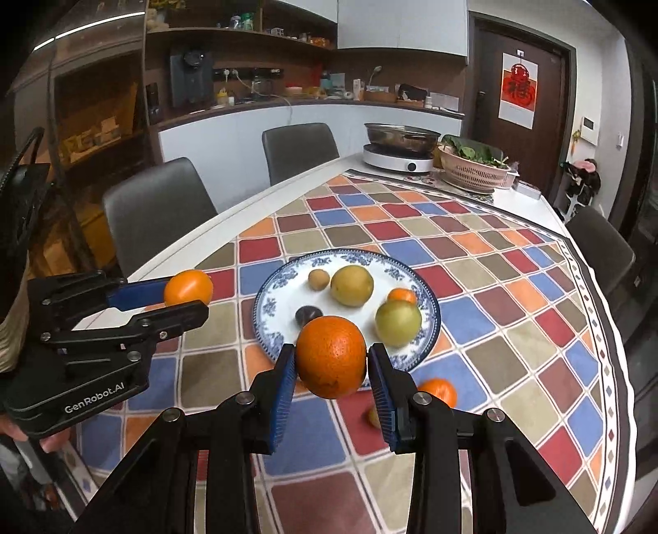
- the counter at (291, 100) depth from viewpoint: 1.174 m
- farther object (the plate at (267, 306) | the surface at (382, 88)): the surface at (382, 88)
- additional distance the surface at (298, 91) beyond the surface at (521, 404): 1.237 m
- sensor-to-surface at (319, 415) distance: 0.206 m
